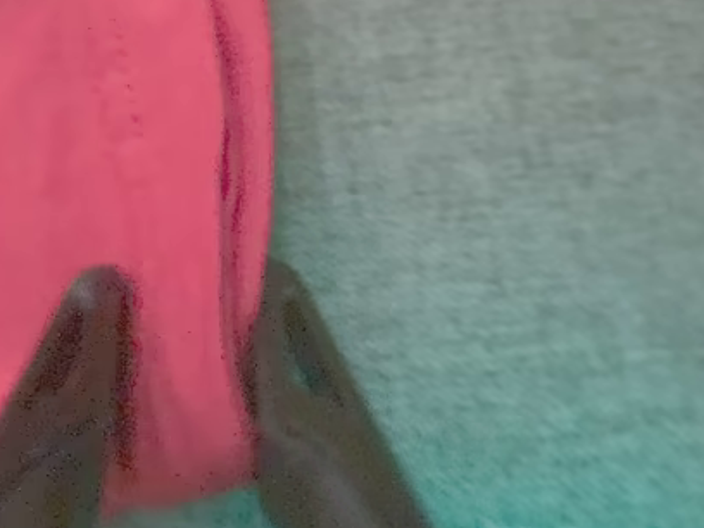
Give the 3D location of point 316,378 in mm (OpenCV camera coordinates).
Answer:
(-4, 11, 84)

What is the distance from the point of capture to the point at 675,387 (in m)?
0.099

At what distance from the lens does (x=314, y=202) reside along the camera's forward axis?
103mm

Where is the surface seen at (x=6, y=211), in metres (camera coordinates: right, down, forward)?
(-0.041, -0.006, 0.097)

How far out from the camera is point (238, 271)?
0.310 ft

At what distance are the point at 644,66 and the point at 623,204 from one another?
0.060ft

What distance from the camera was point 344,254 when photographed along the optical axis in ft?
0.332

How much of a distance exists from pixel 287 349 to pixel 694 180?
0.052 metres

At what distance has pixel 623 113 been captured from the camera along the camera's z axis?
0.108m

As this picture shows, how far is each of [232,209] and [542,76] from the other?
0.042 meters

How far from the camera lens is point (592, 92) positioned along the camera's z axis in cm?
10.9

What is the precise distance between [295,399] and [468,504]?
26mm

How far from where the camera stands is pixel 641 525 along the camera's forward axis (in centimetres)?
9.5

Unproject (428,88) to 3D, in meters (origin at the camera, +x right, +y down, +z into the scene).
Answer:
(0.009, -0.022, 0.108)

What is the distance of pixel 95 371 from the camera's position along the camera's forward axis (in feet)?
0.263

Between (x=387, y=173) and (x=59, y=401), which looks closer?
(x=59, y=401)

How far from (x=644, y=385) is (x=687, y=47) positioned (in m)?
0.042

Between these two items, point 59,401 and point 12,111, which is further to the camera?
point 12,111

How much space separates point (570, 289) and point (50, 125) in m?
0.064

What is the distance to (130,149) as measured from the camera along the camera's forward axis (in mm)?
99

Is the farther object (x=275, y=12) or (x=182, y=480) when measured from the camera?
(x=275, y=12)
